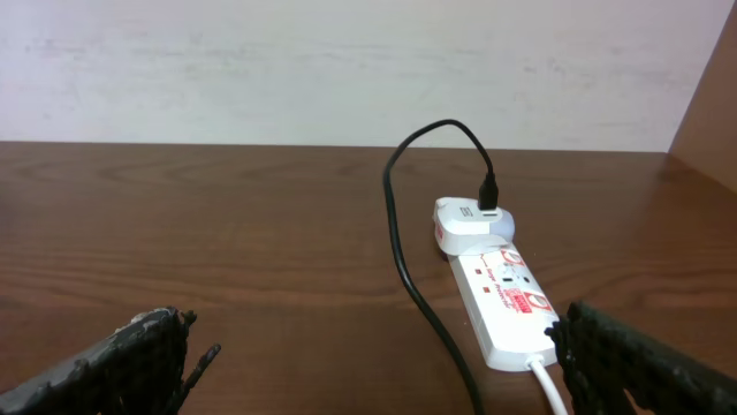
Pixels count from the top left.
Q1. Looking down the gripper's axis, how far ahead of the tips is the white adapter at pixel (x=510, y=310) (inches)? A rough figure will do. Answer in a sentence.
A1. The along-axis distance from the fingertips to the white adapter at pixel (x=510, y=310) works out to 6 inches.

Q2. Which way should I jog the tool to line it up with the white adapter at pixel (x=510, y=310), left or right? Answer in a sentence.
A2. Relative to my fingers, the white adapter at pixel (x=510, y=310) is on my right.

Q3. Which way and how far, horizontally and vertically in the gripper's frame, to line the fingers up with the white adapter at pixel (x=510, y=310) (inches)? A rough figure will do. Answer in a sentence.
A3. To center the white adapter at pixel (x=510, y=310) on the tool axis, the gripper moves 4 inches right and 5 inches down.

